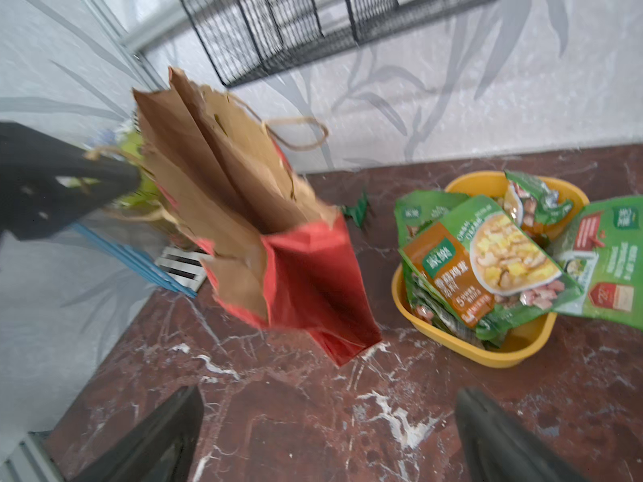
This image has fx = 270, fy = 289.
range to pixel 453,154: 56 centimeters.
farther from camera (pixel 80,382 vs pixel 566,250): Pixel 80,382.
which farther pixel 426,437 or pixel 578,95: Pixel 578,95.
